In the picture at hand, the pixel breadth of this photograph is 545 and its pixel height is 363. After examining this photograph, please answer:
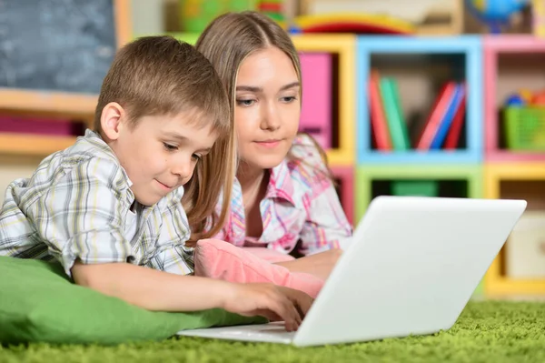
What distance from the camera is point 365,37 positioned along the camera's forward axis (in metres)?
2.72

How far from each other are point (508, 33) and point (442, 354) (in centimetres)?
227

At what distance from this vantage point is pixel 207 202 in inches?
63.7

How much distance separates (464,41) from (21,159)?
1455 mm

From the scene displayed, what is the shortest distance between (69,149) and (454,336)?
0.60 meters

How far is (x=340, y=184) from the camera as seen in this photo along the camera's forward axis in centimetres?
275

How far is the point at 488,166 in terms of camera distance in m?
2.72

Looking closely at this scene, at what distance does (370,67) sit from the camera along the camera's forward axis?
3051mm

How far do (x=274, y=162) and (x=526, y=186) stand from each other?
5.41ft

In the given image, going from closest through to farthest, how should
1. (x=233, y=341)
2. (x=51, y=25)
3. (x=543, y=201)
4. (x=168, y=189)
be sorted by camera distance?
(x=233, y=341), (x=168, y=189), (x=51, y=25), (x=543, y=201)

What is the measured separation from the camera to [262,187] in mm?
1838

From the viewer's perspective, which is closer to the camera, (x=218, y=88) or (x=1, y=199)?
(x=218, y=88)

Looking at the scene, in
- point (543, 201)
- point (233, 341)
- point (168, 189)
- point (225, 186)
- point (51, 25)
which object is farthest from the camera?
point (543, 201)

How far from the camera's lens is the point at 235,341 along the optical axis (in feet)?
3.40

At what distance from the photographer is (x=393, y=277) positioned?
98 centimetres

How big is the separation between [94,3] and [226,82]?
1163 millimetres

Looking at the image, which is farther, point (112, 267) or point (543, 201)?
point (543, 201)

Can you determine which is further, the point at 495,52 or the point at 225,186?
the point at 495,52

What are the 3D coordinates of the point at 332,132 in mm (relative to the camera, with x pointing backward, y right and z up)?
(-2824, 203, 165)

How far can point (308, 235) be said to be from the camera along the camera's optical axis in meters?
1.87

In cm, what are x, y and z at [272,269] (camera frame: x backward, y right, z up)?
(-132, 0, -14)

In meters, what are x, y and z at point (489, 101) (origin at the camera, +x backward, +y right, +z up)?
(-2.74, 0.71, 0.26)

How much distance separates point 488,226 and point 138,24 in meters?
2.14
